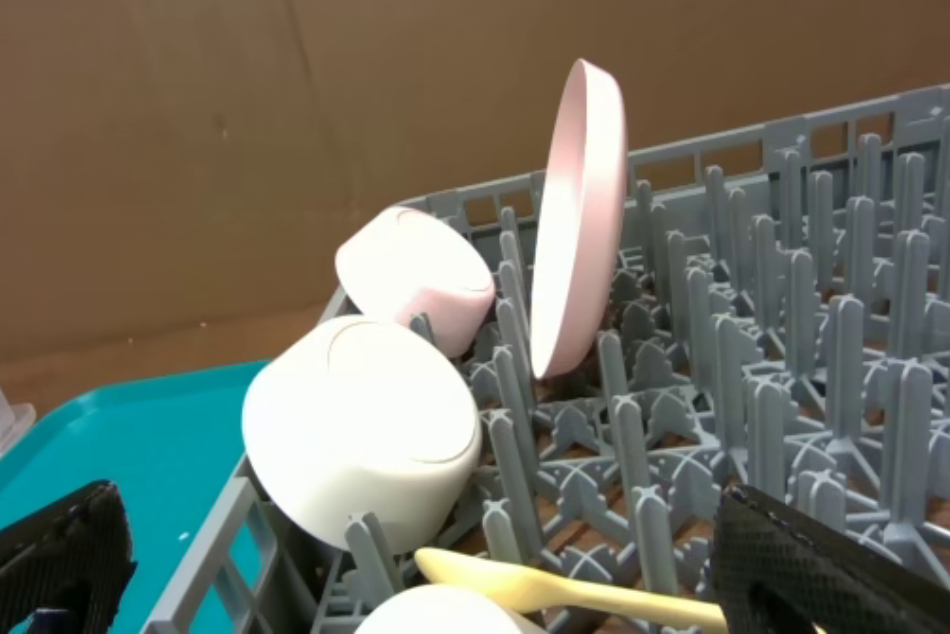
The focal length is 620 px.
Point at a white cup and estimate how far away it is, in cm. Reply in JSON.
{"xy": [362, 436], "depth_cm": 25.5}
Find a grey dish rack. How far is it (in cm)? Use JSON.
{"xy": [805, 369], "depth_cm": 34.9}
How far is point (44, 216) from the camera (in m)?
0.669
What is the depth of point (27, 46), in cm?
58.5
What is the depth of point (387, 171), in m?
0.602
